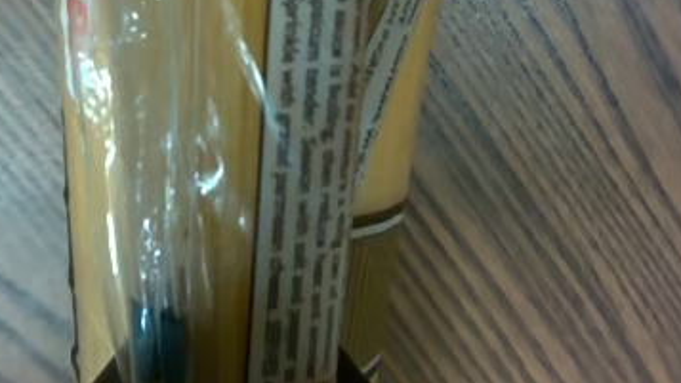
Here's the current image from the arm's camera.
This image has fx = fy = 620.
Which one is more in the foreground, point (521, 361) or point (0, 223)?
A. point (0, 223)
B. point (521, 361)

A

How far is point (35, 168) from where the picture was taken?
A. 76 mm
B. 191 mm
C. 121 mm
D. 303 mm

C

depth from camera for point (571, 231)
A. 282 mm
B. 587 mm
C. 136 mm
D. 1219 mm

C

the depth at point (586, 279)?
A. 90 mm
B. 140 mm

B

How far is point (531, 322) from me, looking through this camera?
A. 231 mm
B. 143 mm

B

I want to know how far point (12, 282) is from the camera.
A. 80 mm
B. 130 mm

B

